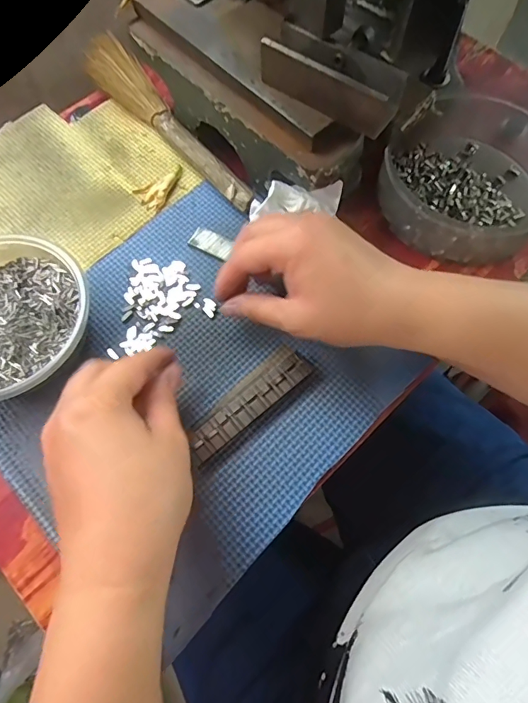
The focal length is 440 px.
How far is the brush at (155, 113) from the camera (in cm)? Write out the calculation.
Opposite edges: (90, 44), (249, 203)
Real size across the line of sight ≈ 19.2 cm
Size in the image = √((249 - 90)² + (203 - 44)²) = 225 px
Distance from the camera = focal length · real size / size in the image = 440 · 19.2 / 225 = 37.5 cm
